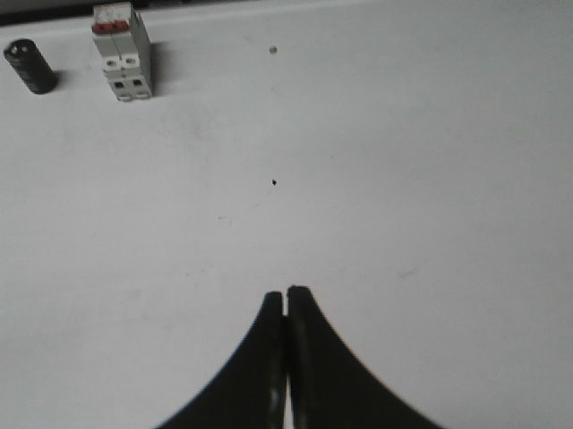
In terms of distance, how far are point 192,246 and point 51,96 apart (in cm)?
23.6

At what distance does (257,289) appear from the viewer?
350 mm

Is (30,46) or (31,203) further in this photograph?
(30,46)

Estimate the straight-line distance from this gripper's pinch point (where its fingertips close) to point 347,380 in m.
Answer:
0.04

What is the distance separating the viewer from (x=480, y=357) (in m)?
0.32

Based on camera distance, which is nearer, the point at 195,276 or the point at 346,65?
the point at 195,276

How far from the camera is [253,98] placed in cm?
45.2

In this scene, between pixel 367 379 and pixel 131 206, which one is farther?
pixel 131 206

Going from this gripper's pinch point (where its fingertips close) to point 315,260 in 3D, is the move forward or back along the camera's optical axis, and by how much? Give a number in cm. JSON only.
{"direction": "forward", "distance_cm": 24.4}

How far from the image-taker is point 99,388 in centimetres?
31.5

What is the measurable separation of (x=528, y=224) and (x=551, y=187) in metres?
0.05

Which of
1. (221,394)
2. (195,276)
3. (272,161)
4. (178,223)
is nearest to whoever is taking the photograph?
(221,394)

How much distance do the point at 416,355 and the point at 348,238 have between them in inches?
4.07

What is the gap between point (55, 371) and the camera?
322mm

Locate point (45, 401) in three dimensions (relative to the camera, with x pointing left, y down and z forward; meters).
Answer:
(0.167, 0.139, 0.312)

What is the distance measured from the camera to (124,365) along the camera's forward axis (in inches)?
12.70

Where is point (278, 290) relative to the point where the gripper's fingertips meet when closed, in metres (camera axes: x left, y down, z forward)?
(0.007, 0.036, 0.232)

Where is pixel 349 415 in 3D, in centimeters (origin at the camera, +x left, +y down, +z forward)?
(-0.9, 3.0, 6.3)

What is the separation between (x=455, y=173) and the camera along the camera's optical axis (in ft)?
1.31

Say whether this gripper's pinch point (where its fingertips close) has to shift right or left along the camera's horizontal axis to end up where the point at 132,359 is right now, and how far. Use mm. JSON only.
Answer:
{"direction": "left", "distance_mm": 114}

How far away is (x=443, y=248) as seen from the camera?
1.193ft

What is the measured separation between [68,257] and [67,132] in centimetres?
13.7

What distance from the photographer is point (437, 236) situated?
36.9cm

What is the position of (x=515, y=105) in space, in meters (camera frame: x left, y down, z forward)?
(-0.229, -0.098, 0.439)

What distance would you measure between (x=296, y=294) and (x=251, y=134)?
33.2cm

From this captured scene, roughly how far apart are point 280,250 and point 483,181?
191 mm

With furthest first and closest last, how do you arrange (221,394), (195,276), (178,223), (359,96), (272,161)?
(359,96), (272,161), (178,223), (195,276), (221,394)
